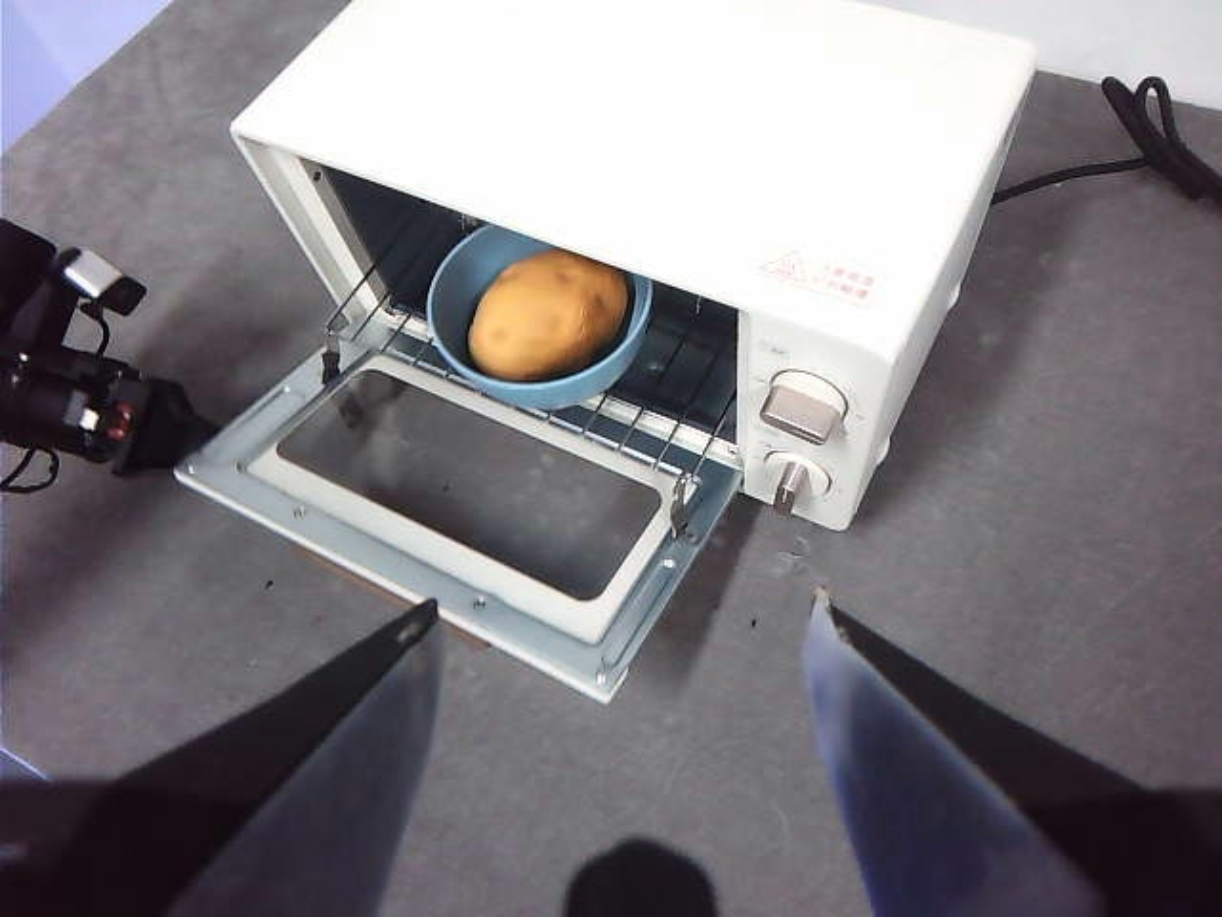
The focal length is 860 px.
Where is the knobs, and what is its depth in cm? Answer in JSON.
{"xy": [800, 405], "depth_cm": 38.6}
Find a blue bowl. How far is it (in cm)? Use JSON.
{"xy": [545, 394], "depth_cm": 42.1}
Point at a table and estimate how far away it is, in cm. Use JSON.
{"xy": [1068, 575], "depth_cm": 49.7}
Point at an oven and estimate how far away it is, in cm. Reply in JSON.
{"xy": [648, 230], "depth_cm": 38.1}
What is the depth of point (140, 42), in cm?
84.5
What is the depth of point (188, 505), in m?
0.575
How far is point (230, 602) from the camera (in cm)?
53.7
